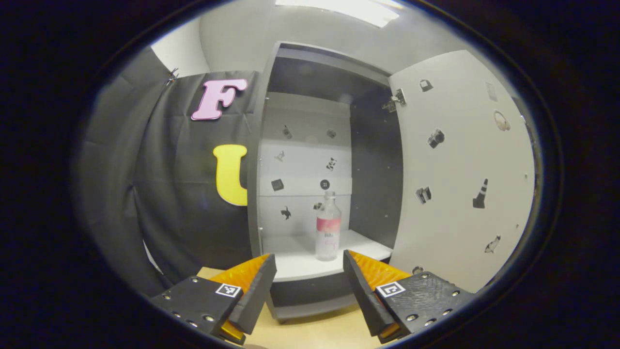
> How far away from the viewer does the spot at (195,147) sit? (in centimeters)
About 59.1cm.
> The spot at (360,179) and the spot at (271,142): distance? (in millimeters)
About 358mm.
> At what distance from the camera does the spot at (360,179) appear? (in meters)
About 0.562m.
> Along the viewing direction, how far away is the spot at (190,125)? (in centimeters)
About 58.4cm.
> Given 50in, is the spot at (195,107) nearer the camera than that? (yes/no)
Yes.
